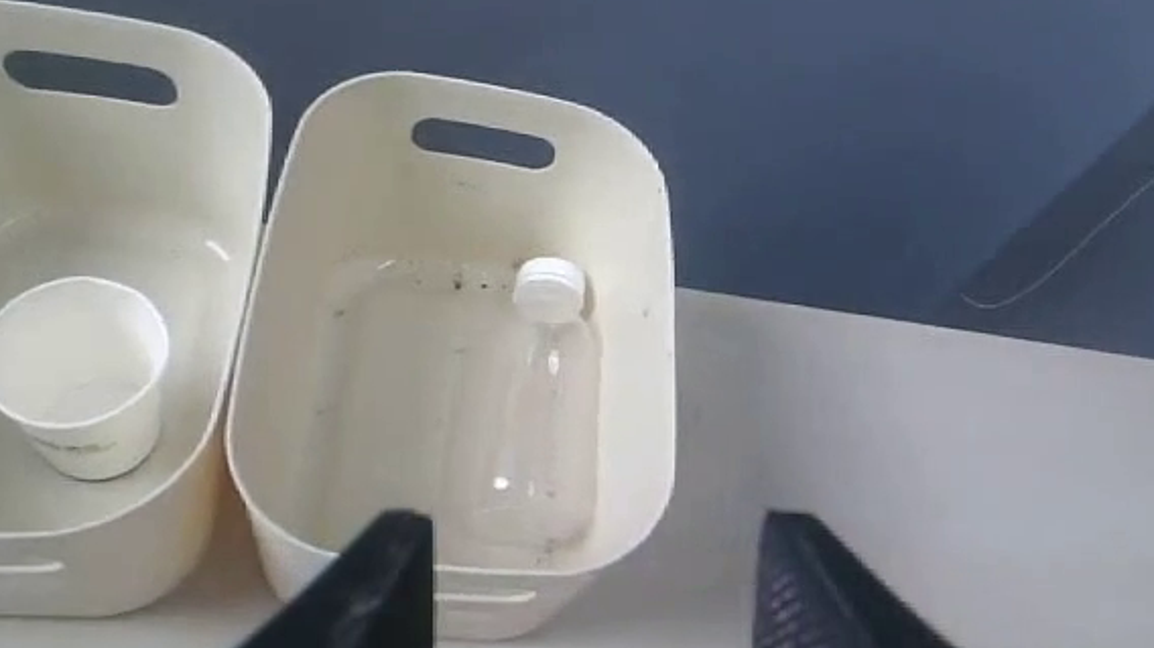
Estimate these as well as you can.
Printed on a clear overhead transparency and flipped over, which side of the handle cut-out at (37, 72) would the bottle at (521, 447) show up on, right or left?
left

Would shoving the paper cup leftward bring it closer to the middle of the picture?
no

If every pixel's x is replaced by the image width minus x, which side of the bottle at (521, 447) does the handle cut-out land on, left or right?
right

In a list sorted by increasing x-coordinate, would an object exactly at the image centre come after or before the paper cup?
after

